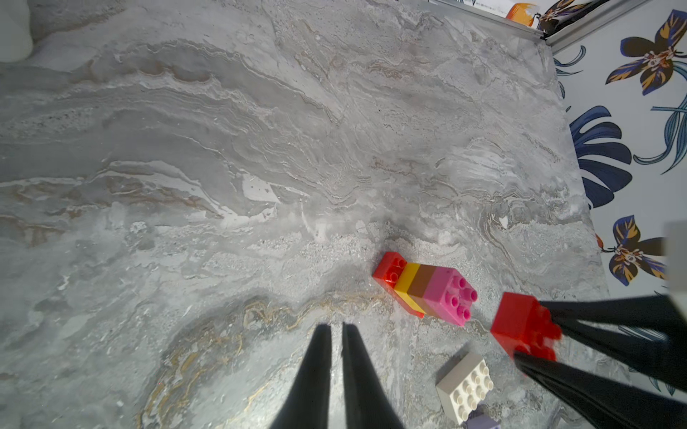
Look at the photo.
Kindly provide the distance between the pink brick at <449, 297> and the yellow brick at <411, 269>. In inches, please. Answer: Just about 1.8 in.
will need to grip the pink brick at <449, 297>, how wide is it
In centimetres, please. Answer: That'd be about 3.9 cm.
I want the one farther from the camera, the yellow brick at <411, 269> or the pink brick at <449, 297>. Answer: the yellow brick
